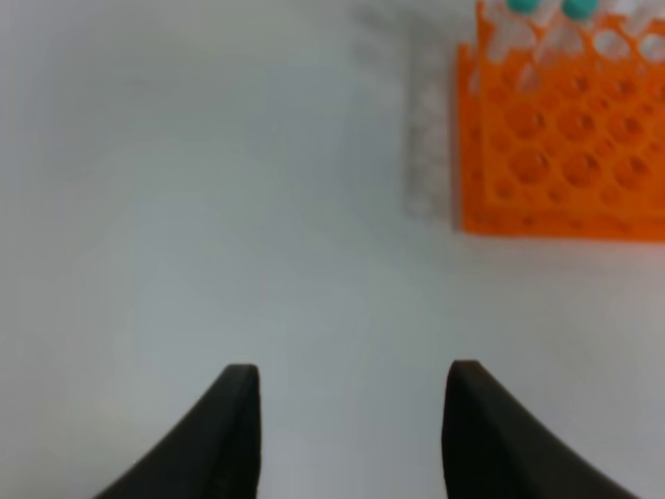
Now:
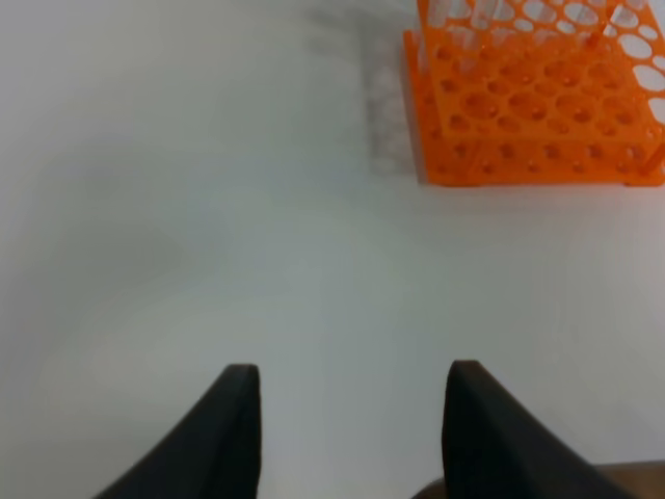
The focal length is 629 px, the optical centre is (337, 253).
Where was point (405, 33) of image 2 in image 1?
[460, 47]
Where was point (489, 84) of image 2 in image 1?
[542, 133]
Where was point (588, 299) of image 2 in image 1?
[611, 376]
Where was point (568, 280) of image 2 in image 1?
[594, 352]
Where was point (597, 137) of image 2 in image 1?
[648, 207]
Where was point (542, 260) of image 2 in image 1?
[571, 328]
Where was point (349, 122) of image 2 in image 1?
[388, 152]
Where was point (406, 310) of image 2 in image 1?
[426, 376]
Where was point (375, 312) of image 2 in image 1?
[395, 376]
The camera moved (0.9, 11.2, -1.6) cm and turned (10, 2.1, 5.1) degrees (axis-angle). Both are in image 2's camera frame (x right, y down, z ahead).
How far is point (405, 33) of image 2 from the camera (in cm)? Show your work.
Same point in image 1: (460, 47)
Lens distortion: small
Corrected for the turn = (460, 47) rotated by (-10, -2.1, -5.1) degrees = (419, 155)
Disparity in y = 155 - 33 = 122 px
Pixels from centre = 155 - 253 = -98 px
Depth = (focal length · move down - pixels from centre · move ahead) / disparity = (629 · 11.2 - (-98) · (-1.6)) / 122 = (7044.8 - 156.8) / 122 = 6888 / 122 = 56.5 cm
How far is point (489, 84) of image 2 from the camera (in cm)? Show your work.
Same point in image 1: (542, 133)
Lens distortion: small
Corrected for the turn = (542, 133) rotated by (-10, -2.1, -5.1) degrees = (507, 229)
Disparity in y = 229 - 84 = 145 px
Pixels from centre = 229 - 253 = -24 px
Depth = (focal length · move down - pixels from centre · move ahead) / disparity = (629 · 11.2 - (-24) · (-1.6)) / 145 = (7044.8 - 38.4) / 145 = 7006.4 / 145 = 48.3 cm
